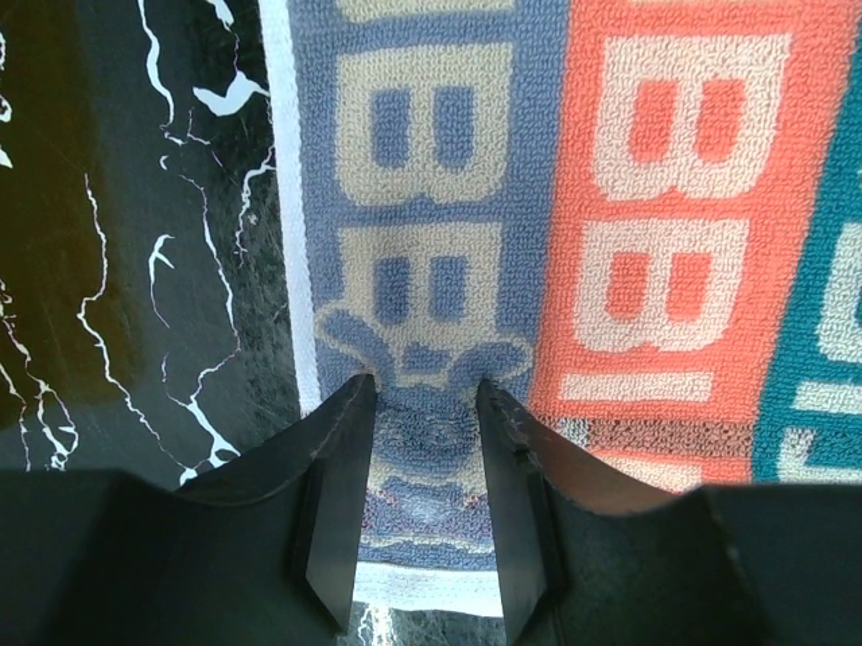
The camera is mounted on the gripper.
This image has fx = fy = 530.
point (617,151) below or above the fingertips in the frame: Above.
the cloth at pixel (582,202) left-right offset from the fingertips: Right 38 millimeters.
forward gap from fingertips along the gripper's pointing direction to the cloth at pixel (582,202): 23 millimeters.
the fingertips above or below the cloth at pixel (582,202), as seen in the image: Below.
